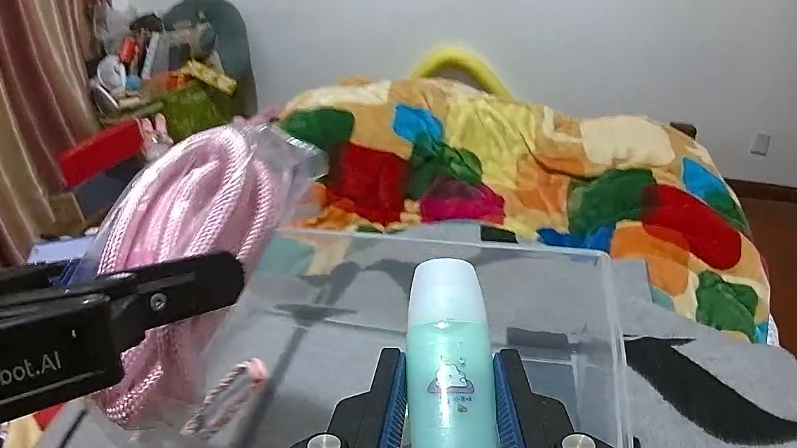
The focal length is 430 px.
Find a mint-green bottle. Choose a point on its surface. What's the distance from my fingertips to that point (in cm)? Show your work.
Where the fingertips would meet: pixel (448, 376), depth ≈ 12.9 cm
Mint-green bottle: pixel (451, 391), depth ≈ 11.0 cm
Forward = object depth - fingertip depth = 11.0 - 12.9 = -1.9 cm
Right of the fingertips ≈ 0.1 cm
Down from the fingertips ≈ -0.1 cm
Total distance = √(forward² + right² + down²) = √((-1.9)² + 0.1² + (-0.1)²) = 1.9 cm
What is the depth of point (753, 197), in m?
1.56
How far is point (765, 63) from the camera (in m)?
1.24
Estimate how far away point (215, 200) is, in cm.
13.4
